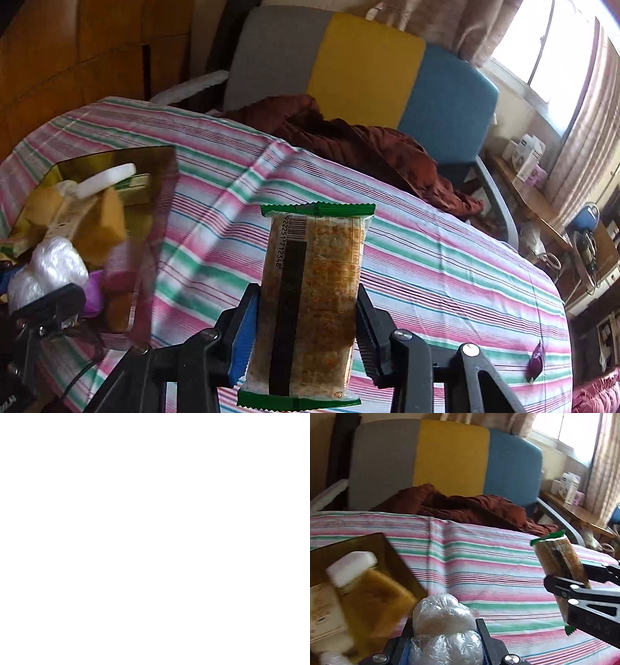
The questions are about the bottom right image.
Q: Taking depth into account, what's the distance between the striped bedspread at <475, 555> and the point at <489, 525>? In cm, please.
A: 24.8cm
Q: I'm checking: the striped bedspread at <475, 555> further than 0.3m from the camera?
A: yes
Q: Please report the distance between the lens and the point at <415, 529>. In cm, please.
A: 46.0cm
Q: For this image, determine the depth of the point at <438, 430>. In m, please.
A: 0.899m
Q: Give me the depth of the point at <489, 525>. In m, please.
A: 0.639m
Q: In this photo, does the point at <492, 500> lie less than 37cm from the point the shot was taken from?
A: no
